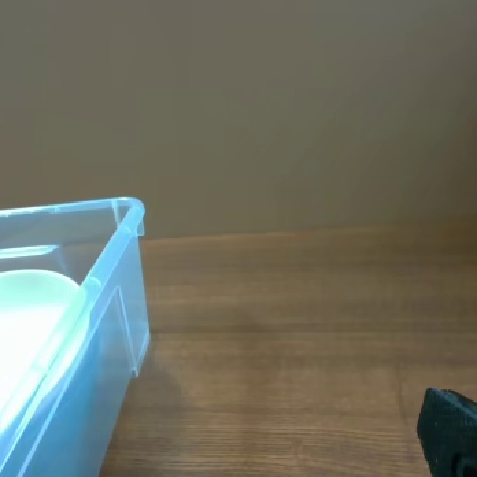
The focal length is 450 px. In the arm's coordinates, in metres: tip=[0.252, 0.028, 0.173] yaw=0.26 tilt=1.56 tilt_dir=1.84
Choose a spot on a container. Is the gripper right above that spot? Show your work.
Container: at (60, 248)
Going straight down, the gripper lands: below the picture
Gap right in the picture ≈ -0.164 m
Gap up in the picture ≈ 0.304 m
Picture right, in the arm's axes = (cos(yaw), sin(yaw)) = (cos(0.26), sin(0.26)) = (0.966, 0.257)
Picture up, in the arm's axes = (-sin(yaw), cos(yaw)) = (-0.257, 0.966)
Move = gap right × picture right + gap up × picture up = -0.164 × (0.966, 0.257) + 0.304 × (-0.257, 0.966) = (-0.237, 0.252) m
Goal = tip + move = (0.252, 0.028) + (-0.237, 0.252) = (0.015, 0.280) m
Distance to move = √((-0.237)² + 0.252²) = 0.346 m
Lined up (within 0.02 m)? 0.346 ≥ 0.02, so no
